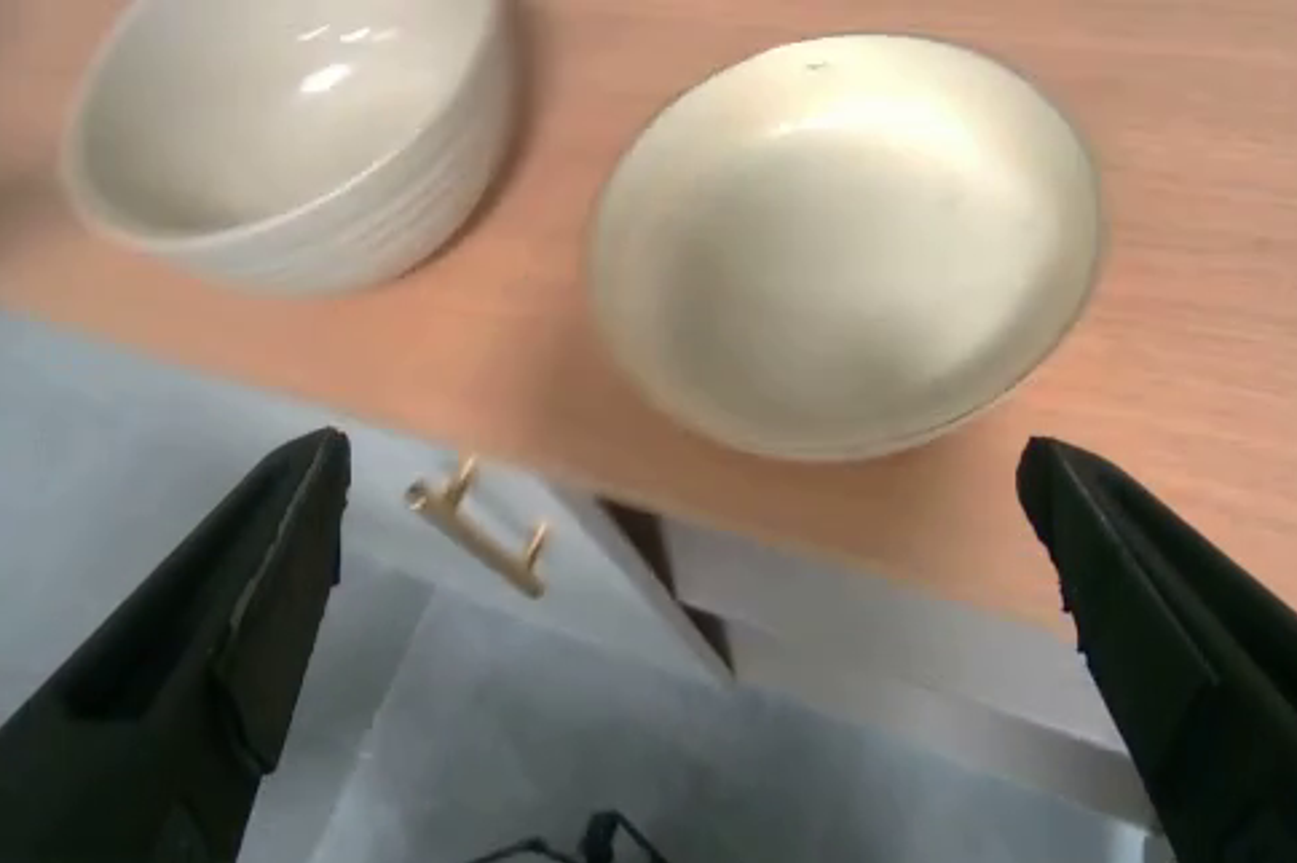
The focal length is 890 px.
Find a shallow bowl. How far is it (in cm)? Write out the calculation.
Location: (845, 242)
Endpoints: (590, 247), (1100, 247)
Apparent span = 1100 − 590 = 510 px
Actual span ≈ 15.2 cm
Distance from the camera = focal length × actual span / apparent span = 890 × 15.2 / 510 = 26.5 cm
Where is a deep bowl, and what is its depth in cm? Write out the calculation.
Location: (282, 121)
Endpoints: (65, 147), (507, 147)
Apparent span = 507 − 65 = 442 px
Actual span ≈ 14.6 cm
Distance from the camera = focal length × actual span / apparent span = 890 × 14.6 / 442 = 29.4 cm
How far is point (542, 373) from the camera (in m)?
0.29
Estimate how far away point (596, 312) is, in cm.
28.8
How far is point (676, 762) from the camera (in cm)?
97.2
